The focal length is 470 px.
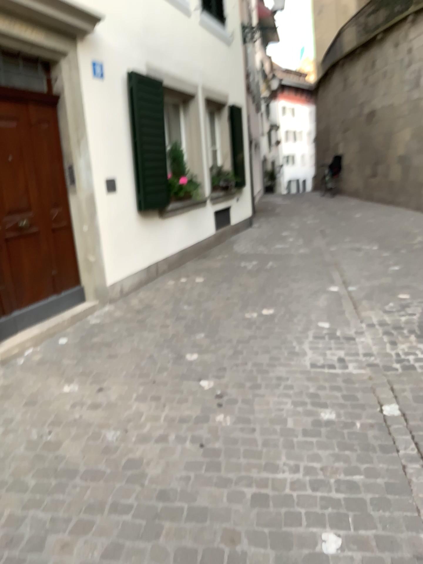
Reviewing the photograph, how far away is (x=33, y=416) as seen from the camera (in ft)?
9.34

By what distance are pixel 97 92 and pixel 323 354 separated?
3439 millimetres

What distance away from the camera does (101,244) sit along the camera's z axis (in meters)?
4.90

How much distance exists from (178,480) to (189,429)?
0.43m

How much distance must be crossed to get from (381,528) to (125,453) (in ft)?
4.11

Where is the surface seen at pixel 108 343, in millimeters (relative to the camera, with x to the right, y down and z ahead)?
(-865, 525, 3932)

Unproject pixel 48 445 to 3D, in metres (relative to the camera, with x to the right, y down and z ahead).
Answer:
(-0.88, 0.88, 2.55)

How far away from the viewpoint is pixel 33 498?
7.08 feet

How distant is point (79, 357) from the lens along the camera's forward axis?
3688 mm

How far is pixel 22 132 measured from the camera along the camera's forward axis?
13.1 feet

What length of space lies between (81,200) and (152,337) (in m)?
1.57

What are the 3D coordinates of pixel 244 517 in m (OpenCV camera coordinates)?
(0.13, 0.99, 1.99)

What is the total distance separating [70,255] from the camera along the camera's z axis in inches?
182

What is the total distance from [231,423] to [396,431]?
896mm

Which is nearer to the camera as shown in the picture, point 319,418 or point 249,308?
point 319,418

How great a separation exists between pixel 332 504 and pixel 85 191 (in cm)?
360

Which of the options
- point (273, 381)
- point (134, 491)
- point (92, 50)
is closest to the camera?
point (134, 491)

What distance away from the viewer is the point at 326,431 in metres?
2.58

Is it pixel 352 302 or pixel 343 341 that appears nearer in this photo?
pixel 343 341

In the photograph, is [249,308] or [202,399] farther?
[249,308]

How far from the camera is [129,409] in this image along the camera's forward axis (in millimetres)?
2877

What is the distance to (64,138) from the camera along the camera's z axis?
174 inches

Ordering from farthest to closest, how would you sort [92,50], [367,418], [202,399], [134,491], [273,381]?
[92,50]
[273,381]
[202,399]
[367,418]
[134,491]
